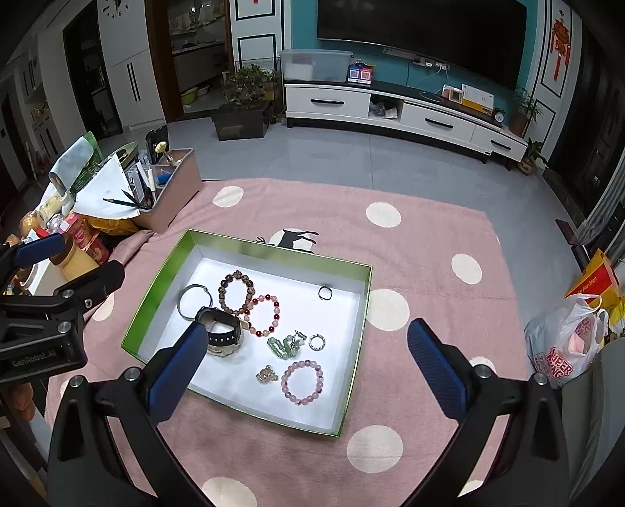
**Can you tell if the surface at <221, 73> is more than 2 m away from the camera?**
yes

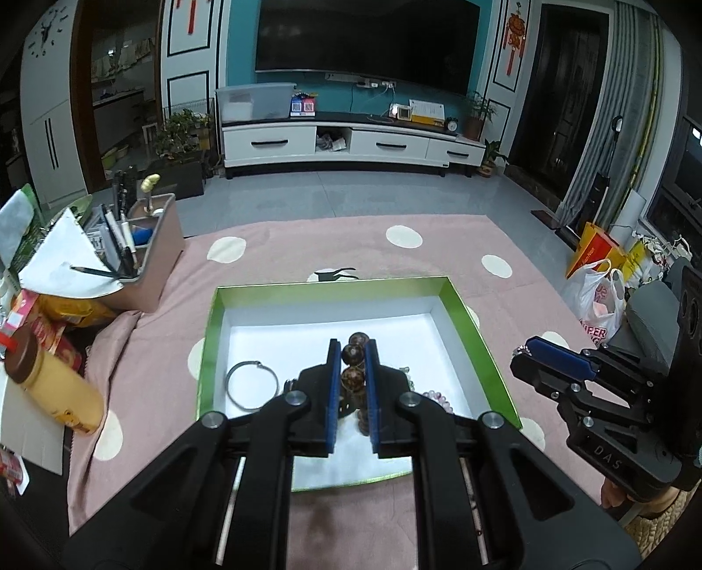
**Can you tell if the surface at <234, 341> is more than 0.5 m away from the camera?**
no

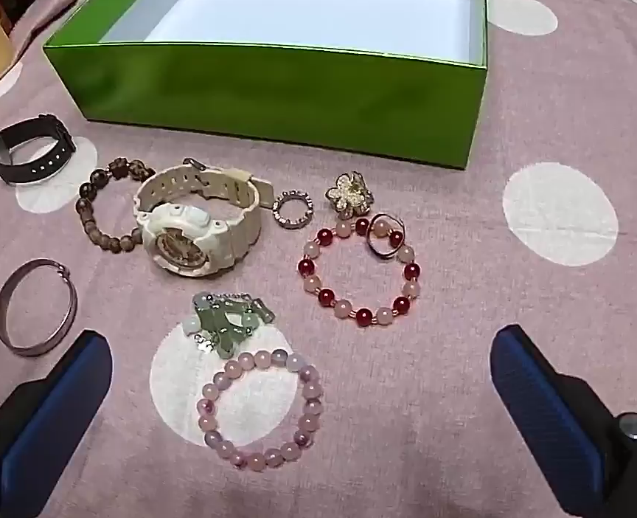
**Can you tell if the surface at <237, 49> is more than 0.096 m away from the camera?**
yes

